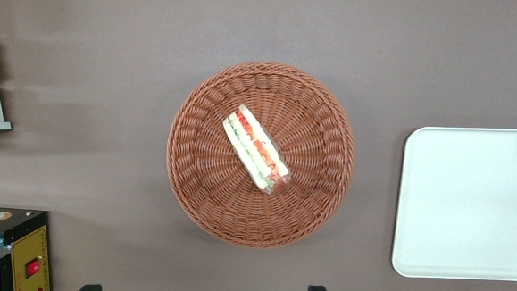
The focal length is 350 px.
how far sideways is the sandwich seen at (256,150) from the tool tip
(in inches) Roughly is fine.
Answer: About 2in right, I think.
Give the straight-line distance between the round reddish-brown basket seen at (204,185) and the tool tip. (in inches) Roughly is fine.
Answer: Estimated at 17in.
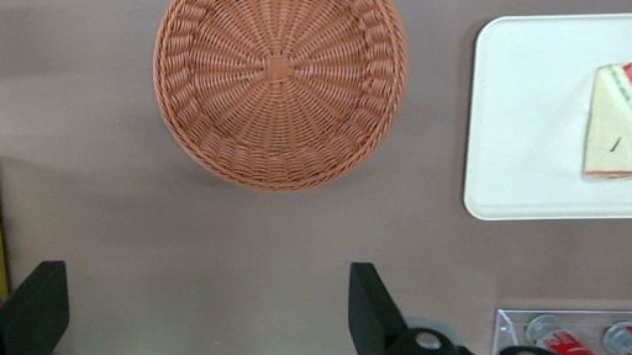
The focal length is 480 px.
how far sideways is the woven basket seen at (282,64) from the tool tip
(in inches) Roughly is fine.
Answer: About 2in right, I think.
